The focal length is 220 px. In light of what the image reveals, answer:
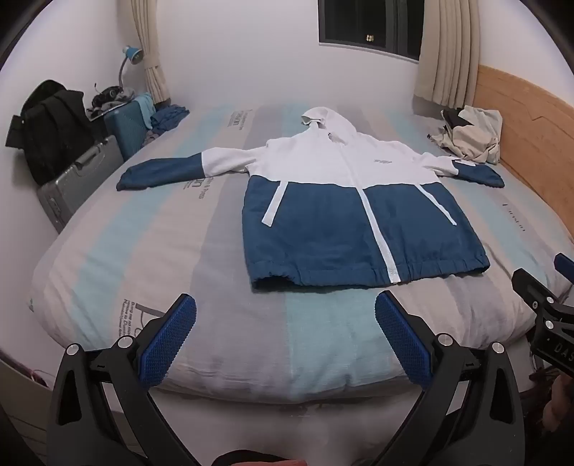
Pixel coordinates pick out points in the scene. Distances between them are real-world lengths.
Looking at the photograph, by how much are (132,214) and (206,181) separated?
22.2 centimetres

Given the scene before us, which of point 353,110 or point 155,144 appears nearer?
point 155,144

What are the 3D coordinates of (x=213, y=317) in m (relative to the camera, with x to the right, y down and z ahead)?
(-0.099, 0.117, 0.288)

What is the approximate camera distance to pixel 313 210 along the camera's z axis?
43.7 centimetres

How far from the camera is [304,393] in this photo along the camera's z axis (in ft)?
0.769

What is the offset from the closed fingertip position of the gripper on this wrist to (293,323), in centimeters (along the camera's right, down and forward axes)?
(1.5, 8.5, 15.1)

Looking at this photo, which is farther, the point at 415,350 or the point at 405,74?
the point at 405,74

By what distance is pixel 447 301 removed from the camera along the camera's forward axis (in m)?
0.277

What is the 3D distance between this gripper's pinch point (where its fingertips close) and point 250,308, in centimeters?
18.8

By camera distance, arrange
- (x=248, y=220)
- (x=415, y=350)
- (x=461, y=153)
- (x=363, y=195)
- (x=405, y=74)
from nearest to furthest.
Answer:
(x=415, y=350) < (x=248, y=220) < (x=363, y=195) < (x=461, y=153) < (x=405, y=74)

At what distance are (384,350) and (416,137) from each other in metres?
1.042

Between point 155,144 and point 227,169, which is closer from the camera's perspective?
point 227,169

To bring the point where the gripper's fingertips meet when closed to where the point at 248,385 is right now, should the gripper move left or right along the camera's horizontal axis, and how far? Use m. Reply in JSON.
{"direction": "left", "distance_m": 0.045}

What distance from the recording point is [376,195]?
471mm

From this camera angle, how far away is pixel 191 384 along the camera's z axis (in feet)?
0.780

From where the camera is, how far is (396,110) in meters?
1.143

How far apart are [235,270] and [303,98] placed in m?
1.207

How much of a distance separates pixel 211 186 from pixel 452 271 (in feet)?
1.891

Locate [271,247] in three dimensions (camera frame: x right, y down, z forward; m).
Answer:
(-0.017, 0.018, 0.342)

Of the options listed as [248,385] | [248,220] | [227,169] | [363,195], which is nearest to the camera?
[248,385]

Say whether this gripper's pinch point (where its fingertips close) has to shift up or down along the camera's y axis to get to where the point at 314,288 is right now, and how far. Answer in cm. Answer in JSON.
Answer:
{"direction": "down", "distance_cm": 4.5}

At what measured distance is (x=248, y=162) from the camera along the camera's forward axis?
587mm

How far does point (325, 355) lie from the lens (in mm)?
250

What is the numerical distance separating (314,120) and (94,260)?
961mm

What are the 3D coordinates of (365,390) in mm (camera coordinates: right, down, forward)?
(120, 225, 244)

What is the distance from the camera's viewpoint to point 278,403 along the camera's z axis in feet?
0.790

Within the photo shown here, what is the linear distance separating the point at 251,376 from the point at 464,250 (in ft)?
1.457
